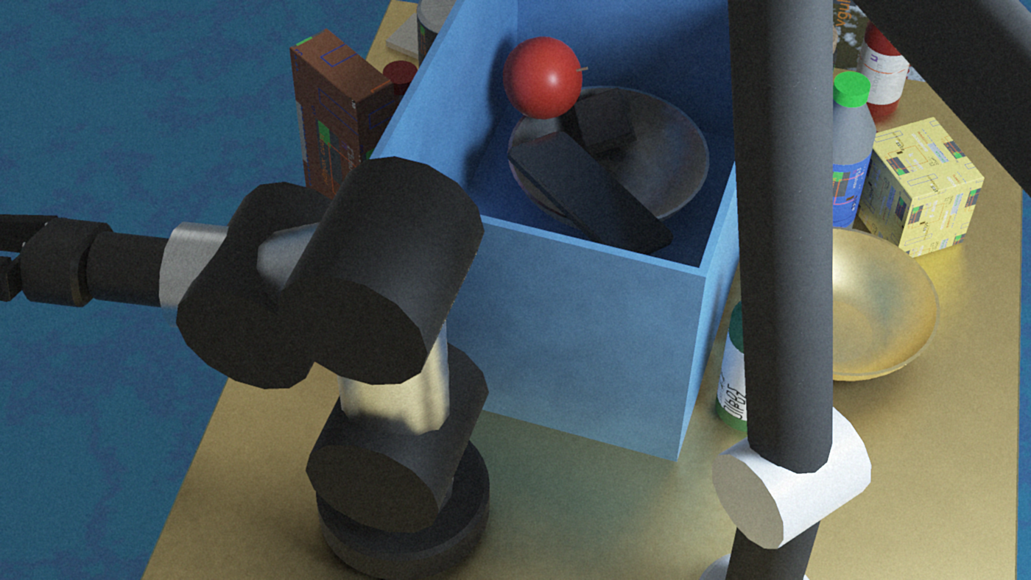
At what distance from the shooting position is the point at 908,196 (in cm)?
134.1

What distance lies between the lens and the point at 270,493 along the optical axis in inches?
48.40

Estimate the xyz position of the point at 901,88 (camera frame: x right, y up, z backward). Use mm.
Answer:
(366, 191, -1509)

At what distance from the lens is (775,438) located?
3.157ft

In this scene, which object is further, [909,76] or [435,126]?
[909,76]

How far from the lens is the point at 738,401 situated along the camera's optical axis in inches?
49.23

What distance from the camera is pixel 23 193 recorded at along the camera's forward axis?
8.525 feet

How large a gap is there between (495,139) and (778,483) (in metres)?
0.606

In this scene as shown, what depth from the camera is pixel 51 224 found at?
3.765 ft

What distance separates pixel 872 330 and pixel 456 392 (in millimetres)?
406

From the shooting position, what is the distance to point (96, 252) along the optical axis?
1.121 m

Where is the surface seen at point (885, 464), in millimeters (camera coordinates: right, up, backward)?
(292, -138, -1256)

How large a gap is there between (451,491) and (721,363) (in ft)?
0.884

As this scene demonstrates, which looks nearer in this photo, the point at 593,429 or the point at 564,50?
the point at 593,429

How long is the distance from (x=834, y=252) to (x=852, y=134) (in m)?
0.108

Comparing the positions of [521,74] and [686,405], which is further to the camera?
[521,74]

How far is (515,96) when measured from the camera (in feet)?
4.571
